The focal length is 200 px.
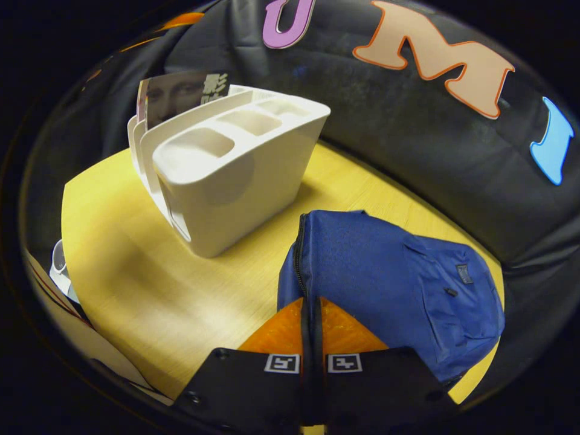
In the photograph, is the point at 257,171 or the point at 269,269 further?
the point at 269,269

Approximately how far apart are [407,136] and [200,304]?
0.564m

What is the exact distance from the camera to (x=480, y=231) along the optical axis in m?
0.367

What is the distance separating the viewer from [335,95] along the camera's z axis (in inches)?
15.72

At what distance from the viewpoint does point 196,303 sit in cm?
22.7

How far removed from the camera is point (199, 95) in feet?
0.788

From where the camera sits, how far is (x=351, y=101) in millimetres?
390

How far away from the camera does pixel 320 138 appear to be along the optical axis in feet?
1.764

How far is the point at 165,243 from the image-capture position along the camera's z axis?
10.96 inches

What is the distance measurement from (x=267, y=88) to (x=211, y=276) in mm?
591

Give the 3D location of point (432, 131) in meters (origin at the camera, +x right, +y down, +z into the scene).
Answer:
(0.317, -0.232, 0.315)

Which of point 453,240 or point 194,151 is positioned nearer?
point 194,151

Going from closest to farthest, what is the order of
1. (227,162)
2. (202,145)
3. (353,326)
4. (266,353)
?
(266,353)
(353,326)
(227,162)
(202,145)

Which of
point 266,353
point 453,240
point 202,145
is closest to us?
point 266,353

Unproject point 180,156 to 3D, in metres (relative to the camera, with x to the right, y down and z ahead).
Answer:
(-0.118, -0.074, 0.174)

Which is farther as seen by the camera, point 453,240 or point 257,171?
point 453,240

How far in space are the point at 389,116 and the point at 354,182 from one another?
214 mm

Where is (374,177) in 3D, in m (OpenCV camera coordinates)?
(0.233, -0.129, 0.493)

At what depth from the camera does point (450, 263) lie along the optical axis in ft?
0.885

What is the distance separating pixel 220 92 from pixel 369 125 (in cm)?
36.2

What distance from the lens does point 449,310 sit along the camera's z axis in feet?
0.682

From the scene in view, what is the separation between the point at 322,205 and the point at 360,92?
0.336 meters

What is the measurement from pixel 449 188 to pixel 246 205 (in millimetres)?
494
